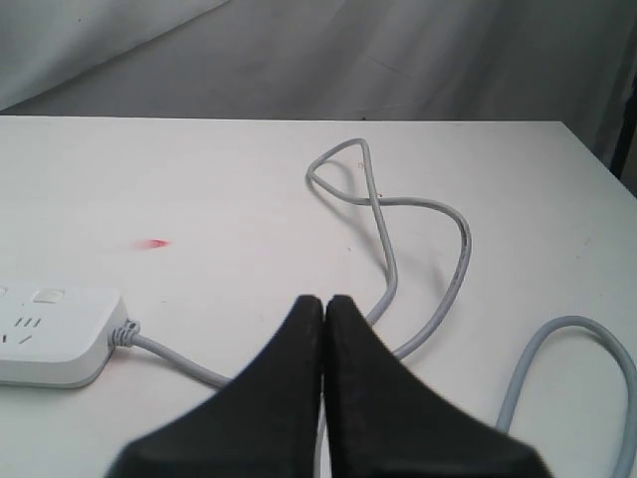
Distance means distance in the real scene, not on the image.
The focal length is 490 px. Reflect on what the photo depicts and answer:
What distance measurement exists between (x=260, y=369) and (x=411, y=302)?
31.6 centimetres

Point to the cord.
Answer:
[399,201]

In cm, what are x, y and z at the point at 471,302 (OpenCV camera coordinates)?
(12.0, 6.6, 38.4)

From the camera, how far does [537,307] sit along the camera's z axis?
1.245 feet

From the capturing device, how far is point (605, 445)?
0.288 m

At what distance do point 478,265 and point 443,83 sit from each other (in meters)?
0.593

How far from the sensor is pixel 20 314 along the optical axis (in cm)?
32.7

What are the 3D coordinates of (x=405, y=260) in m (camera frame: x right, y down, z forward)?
(0.076, 0.037, 0.424)

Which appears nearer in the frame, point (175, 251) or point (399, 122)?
point (175, 251)

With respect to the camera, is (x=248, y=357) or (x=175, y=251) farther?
(x=175, y=251)

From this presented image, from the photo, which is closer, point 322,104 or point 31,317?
point 31,317

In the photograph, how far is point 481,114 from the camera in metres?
0.957

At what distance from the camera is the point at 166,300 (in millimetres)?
382

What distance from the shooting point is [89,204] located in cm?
49.2

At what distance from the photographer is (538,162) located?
0.566 metres

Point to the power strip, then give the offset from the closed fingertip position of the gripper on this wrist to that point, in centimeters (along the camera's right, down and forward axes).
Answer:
(55, 333), offset (-16.8, 4.0, 19.5)

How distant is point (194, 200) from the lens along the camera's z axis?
500 millimetres

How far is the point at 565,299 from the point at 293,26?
674 millimetres

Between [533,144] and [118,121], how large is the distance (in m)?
0.532
